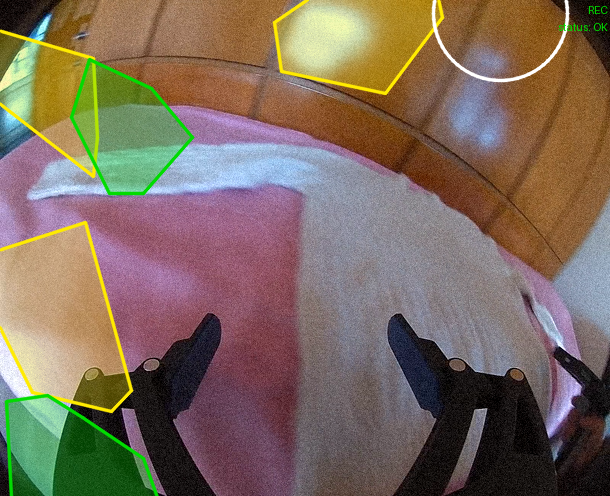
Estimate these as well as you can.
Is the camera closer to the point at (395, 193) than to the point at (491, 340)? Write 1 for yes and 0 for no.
0
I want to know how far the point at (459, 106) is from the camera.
Estimated at 40.8 cm.
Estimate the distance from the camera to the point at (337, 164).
Estimated at 38.5 cm.
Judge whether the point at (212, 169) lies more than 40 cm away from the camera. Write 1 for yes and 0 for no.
0
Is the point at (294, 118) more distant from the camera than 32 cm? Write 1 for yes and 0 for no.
1
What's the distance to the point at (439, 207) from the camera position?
Depth: 42.2 cm.
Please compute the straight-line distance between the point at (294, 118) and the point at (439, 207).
Somewhere around 39.7 cm.
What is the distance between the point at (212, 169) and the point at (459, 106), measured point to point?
They're about 59.5 cm apart.
